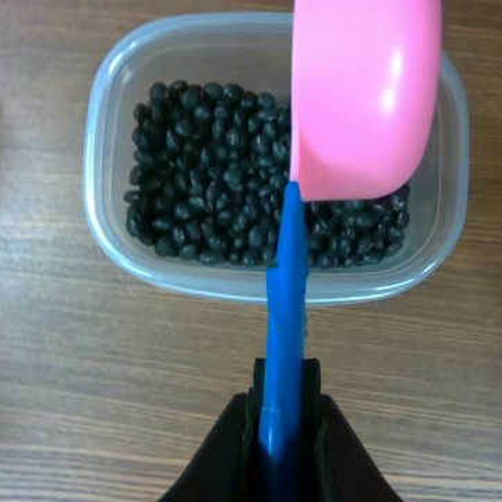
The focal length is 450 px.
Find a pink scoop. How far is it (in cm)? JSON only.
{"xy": [364, 41], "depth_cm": 11.9}
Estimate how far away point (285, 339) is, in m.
0.089
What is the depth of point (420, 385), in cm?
25.5
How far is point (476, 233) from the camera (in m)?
0.259
